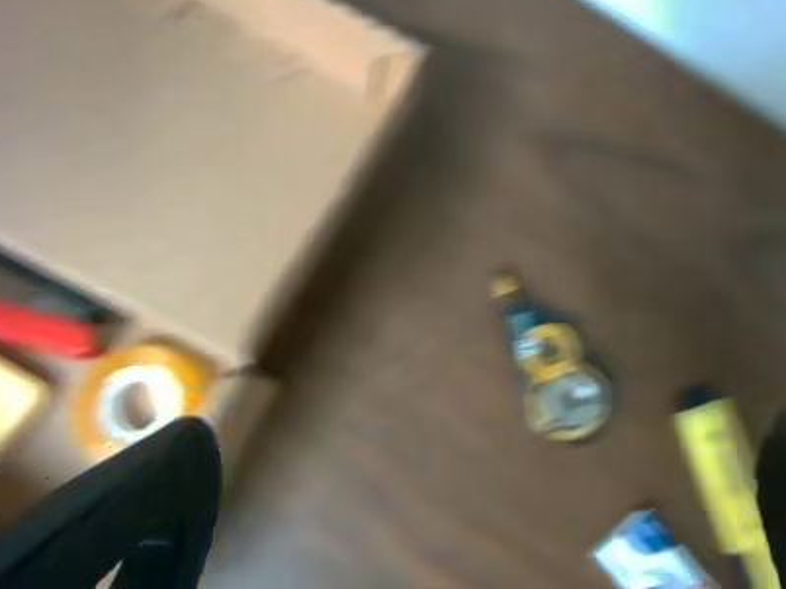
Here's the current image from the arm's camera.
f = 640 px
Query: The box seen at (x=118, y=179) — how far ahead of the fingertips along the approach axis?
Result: 0.161 m
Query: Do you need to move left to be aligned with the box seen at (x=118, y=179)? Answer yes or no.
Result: yes
